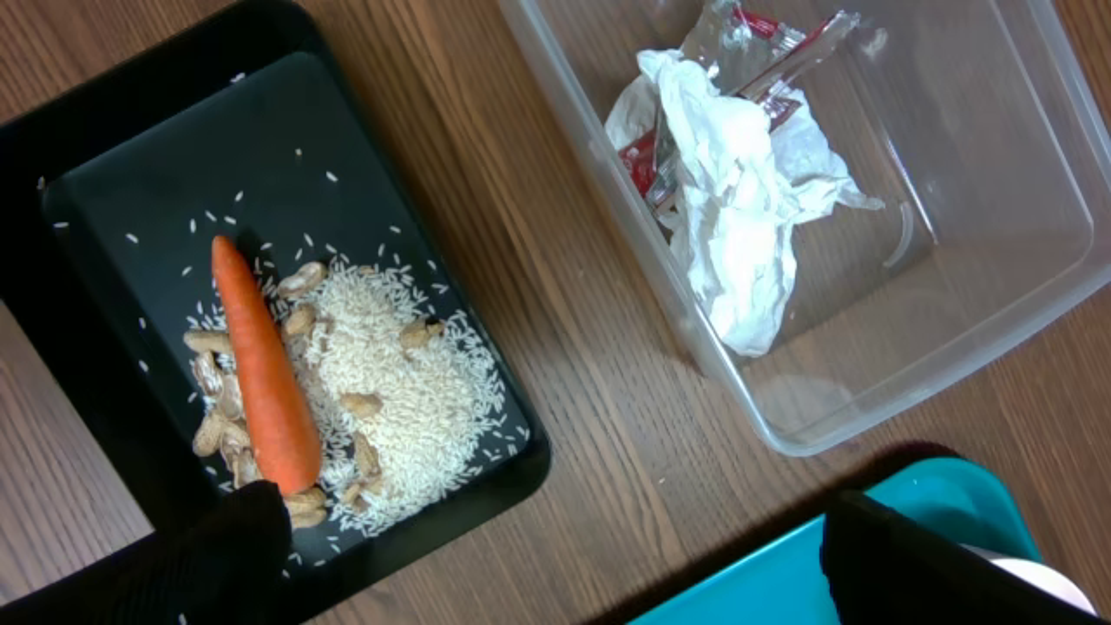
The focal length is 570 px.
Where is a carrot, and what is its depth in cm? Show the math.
Position in the image: (275, 408)
Edge pixels: (228, 238), (300, 491)
Size in pixels = √((300 - 228)² + (491 - 238)²) = 263 px
Actual size ≈ 13.4 cm
Depth = focal length × actual size / size in pixels = 570 × 13.4 / 263 = 29.0 cm
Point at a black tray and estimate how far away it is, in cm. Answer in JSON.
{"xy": [136, 155], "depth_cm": 29.1}
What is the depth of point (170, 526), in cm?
27.2
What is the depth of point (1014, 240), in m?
0.277
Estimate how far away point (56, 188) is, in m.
0.290
